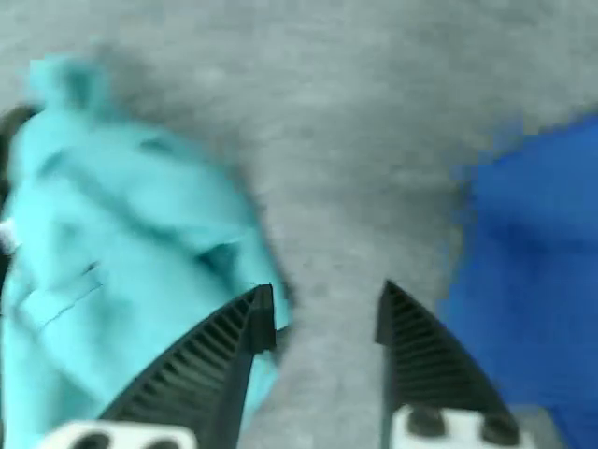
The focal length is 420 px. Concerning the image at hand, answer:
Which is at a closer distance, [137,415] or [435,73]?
[137,415]

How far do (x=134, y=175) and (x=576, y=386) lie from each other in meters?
0.216

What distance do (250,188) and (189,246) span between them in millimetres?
47

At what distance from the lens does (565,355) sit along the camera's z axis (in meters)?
0.196

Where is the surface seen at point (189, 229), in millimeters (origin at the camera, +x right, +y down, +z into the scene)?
(-46, 2, 177)

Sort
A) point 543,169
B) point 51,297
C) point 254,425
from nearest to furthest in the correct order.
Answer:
point 51,297, point 543,169, point 254,425

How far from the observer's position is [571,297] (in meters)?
0.195

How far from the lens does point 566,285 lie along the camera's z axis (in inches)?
7.72

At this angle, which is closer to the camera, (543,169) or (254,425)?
(543,169)

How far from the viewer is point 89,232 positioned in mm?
163

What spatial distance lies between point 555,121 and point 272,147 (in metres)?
0.134

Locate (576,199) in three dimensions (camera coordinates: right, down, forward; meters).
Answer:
(0.127, -0.012, 0.194)

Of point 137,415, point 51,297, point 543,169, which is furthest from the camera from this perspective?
point 543,169

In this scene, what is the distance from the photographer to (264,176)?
0.688 ft

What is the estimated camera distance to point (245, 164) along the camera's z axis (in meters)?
0.210

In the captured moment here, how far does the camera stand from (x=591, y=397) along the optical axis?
0.194 m

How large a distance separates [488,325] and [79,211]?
0.184 m

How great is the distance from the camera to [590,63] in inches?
7.71

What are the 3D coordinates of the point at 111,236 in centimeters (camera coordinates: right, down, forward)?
(-7.2, 0.4, 16.2)

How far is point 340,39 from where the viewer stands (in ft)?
0.676

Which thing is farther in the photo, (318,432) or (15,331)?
(318,432)

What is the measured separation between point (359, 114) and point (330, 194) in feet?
0.135

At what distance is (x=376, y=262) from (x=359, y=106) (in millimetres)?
77
